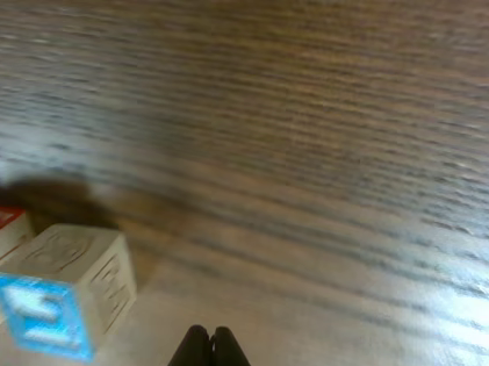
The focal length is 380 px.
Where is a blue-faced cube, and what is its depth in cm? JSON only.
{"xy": [63, 285], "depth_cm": 10.7}
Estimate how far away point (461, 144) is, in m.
0.086
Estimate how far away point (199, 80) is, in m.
0.097
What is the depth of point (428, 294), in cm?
10.6
